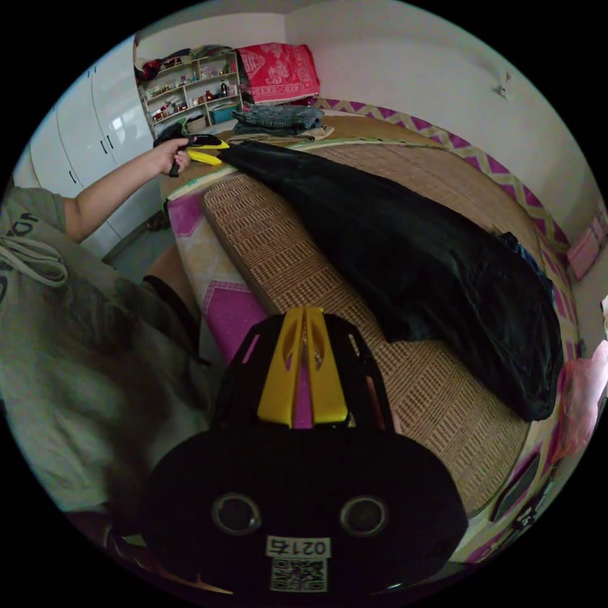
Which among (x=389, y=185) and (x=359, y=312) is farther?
(x=389, y=185)

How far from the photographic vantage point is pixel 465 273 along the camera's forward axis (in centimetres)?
33.1

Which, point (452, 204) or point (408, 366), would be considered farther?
point (452, 204)

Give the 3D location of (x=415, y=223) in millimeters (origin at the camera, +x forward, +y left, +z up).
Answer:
(401, -289, 234)

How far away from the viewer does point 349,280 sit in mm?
356

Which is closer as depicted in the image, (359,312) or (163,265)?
(359,312)

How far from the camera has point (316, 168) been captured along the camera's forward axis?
545mm

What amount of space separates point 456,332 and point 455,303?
58 mm

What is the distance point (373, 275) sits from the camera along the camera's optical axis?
341 mm

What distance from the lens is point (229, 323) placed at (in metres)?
0.349

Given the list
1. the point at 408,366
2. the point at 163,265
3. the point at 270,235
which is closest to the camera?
the point at 408,366

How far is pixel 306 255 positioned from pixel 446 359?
37.8cm

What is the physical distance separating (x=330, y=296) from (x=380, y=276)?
0.356 ft

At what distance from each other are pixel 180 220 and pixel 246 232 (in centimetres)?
32.2

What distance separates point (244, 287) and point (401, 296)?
32.3cm

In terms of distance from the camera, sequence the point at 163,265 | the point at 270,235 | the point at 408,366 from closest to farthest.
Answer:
1. the point at 408,366
2. the point at 270,235
3. the point at 163,265

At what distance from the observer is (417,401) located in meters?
0.266

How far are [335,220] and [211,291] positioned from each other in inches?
13.42

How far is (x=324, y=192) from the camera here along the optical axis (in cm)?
46.3

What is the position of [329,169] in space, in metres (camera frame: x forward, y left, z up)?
(0.542, -0.080, 0.519)

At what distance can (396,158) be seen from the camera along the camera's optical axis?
0.676 metres

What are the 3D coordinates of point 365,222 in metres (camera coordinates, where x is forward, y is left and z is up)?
(0.397, -0.142, 0.216)

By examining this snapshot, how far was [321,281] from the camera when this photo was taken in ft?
1.221
